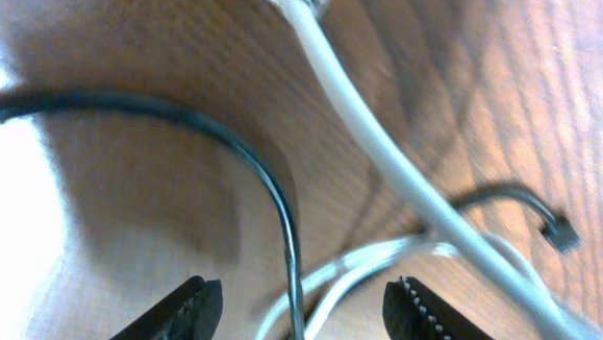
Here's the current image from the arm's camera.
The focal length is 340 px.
What's the camera depth reading for the spot at pixel (425, 177)? [centimetres] Tell me briefly.
Approximately 12.8 cm.
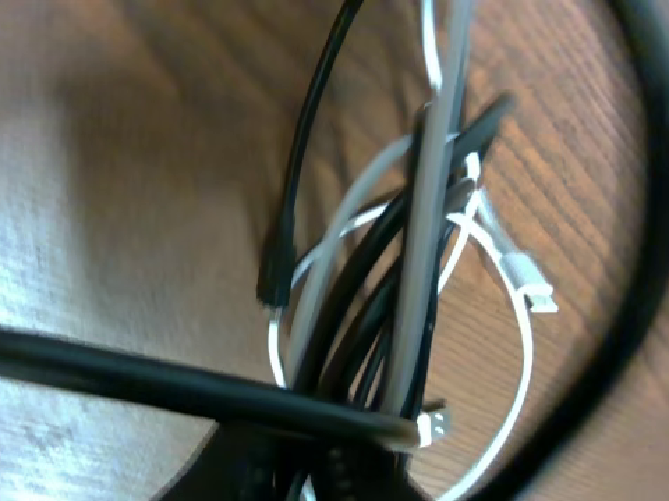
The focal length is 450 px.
What's the camera depth reading for the spot at pixel (565, 446)? [centimetres] Tell me briefly.
Approximately 26.2 cm.
